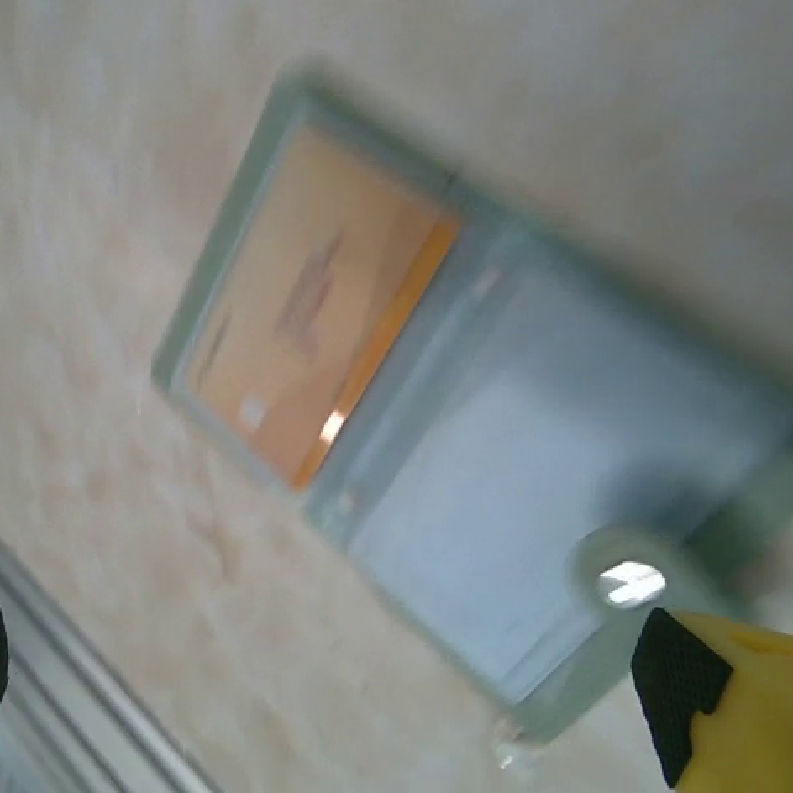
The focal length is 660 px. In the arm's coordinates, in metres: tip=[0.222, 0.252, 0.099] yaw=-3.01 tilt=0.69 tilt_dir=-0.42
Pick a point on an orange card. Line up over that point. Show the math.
Orange card: pixel (309, 315)
Spot straight below the gripper: (515, 507)
Error right in the picture ≈ -0.060 m
Error up in the picture ≈ 0.047 m
Picture right, in the arm's axes = (cos(yaw), sin(yaw)) = (cos(-3.01), sin(-3.01)) = (-0.991, -0.131)
Picture up, in the arm's axes = (-sin(yaw), cos(yaw)) = (0.131, -0.991)
Move = error right × picture right + error up × picture up = -0.060 × (-0.991, -0.131) + 0.047 × (0.131, -0.991) = (0.066, -0.039) m
Target = tip + move = (0.222, 0.252) + (0.066, -0.039) = (0.288, 0.213) m
Distance to move = √(0.066² + (-0.039)²) = 0.077 m
Lined up already (within 0.02 m)? 0.077 ≥ 0.02, so no
